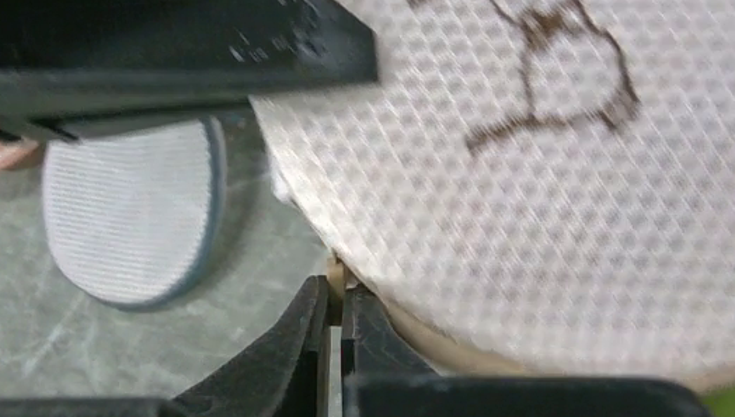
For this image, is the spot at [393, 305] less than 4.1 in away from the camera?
No
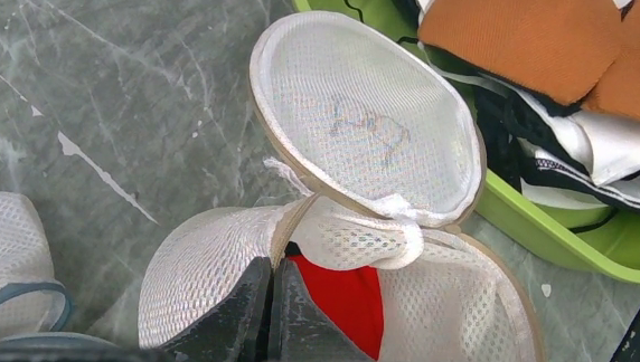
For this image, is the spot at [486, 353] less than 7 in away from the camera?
No
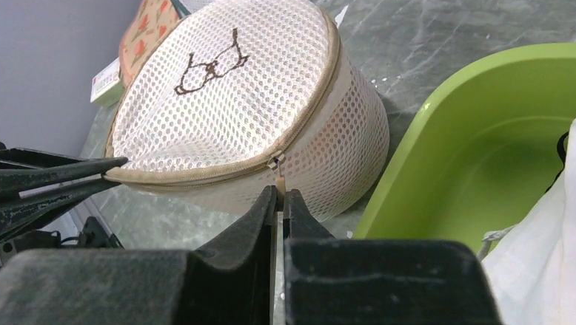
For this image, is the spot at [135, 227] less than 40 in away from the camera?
Yes
